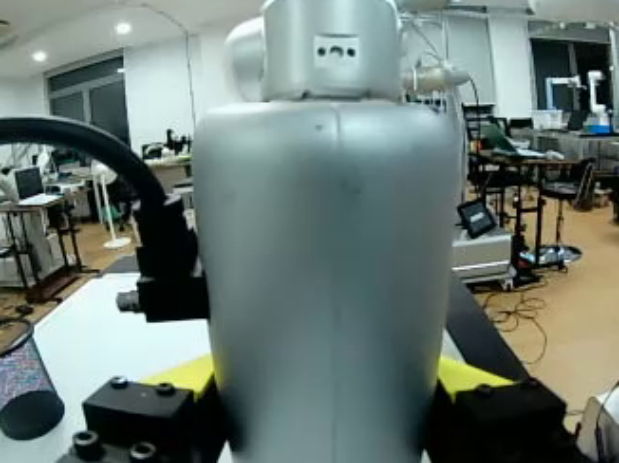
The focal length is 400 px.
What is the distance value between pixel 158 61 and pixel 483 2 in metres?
4.648

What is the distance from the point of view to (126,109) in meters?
5.212

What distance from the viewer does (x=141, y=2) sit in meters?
3.476

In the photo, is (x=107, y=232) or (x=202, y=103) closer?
(x=107, y=232)

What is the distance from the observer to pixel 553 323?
5.417ft

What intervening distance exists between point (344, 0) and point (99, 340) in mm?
494

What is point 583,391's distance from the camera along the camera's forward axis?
115.5 centimetres

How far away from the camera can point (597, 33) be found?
4.345 meters

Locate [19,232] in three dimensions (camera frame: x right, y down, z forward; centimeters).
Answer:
(-224.2, 3.7, 251.7)

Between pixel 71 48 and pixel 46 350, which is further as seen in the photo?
pixel 71 48

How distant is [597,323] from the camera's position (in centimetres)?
154.5

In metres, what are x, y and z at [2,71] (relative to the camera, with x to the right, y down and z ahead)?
(-4.595, -2.282, 4.297)

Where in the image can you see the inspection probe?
(327, 241)

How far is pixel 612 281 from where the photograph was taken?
74.15 inches

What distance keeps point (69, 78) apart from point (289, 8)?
21.378 feet

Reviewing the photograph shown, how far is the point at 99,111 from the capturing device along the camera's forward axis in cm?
522.2

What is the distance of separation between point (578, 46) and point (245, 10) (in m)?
4.760

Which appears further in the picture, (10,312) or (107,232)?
(107,232)
